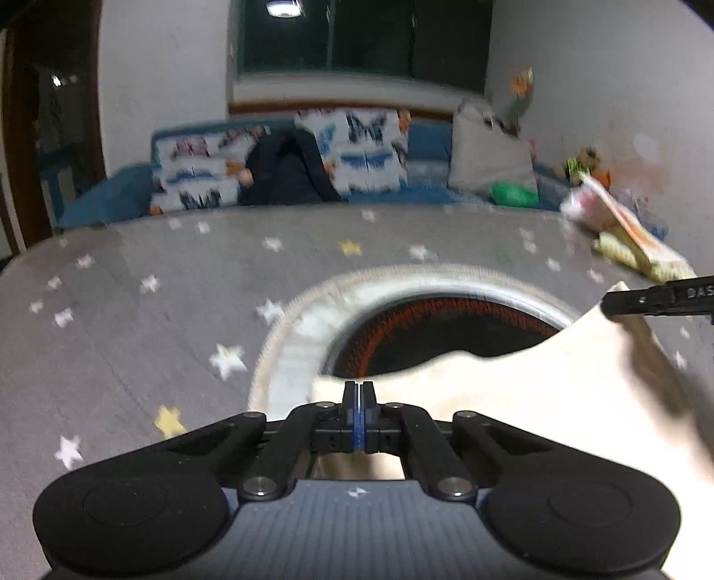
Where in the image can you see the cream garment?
(513, 402)

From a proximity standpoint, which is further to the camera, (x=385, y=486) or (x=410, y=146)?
(x=410, y=146)

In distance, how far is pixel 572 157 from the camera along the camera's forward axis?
67.28 inches

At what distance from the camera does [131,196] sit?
43.95 inches

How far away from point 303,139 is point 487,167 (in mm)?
1075

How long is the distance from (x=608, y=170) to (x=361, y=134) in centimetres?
150.0

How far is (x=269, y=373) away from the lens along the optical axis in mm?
216

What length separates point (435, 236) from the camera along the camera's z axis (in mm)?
415

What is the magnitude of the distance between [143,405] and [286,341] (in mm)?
117

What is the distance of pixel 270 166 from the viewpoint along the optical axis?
120.9 cm

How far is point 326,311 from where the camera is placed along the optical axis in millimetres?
277

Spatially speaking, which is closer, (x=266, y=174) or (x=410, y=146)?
(x=266, y=174)

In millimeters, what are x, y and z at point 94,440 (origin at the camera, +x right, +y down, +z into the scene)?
(-170, 86, 151)

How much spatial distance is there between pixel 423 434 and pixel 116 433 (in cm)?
19.4

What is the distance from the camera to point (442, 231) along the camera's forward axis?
0.43 metres

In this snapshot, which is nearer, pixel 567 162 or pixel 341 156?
pixel 341 156

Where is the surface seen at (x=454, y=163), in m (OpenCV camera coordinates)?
(0.559, -0.824, 1.724)

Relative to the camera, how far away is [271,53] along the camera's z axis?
1.86 metres
